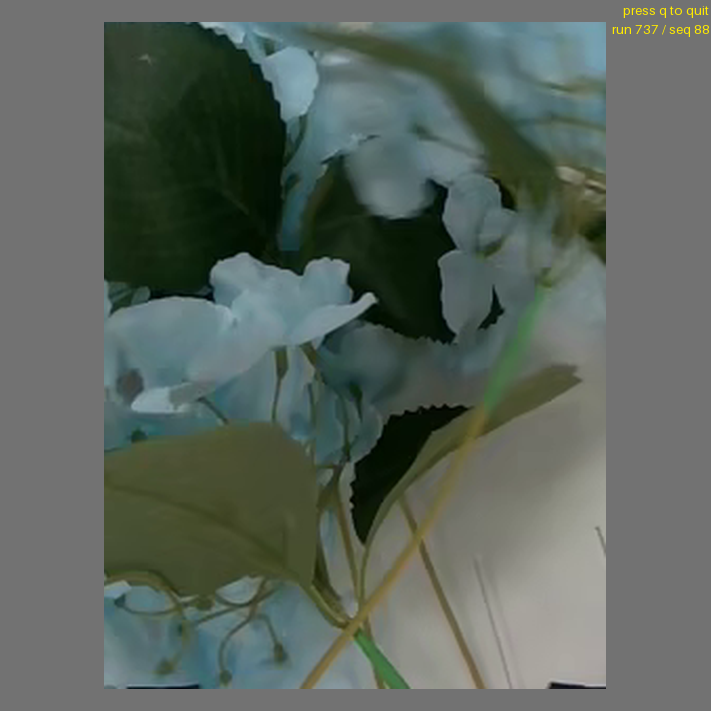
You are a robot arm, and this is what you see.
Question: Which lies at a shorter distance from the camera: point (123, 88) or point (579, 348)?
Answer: Point (123, 88) is closer to the camera.

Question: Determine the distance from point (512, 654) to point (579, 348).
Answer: I'd say 13.0cm.

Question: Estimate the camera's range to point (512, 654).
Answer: 32.4cm from the camera.

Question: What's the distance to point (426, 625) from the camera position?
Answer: Around 33.0cm.

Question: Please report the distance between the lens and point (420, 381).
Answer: Close to 35.0cm.

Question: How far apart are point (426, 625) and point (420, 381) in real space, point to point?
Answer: About 9.7cm apart.

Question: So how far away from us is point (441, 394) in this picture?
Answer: About 35.0cm.

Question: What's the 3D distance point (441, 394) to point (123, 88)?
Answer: About 19.0cm, straight-line.

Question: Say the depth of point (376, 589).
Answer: 33.4cm from the camera.

